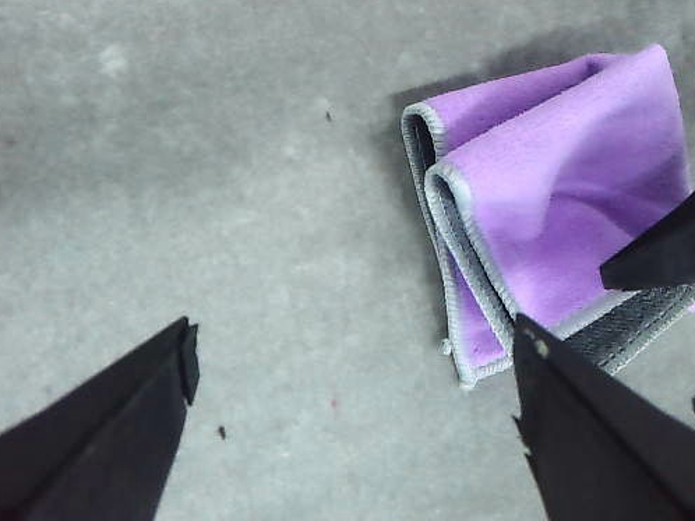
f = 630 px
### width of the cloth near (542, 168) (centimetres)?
About 11.5 cm

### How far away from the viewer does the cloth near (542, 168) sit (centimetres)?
About 24.0 cm

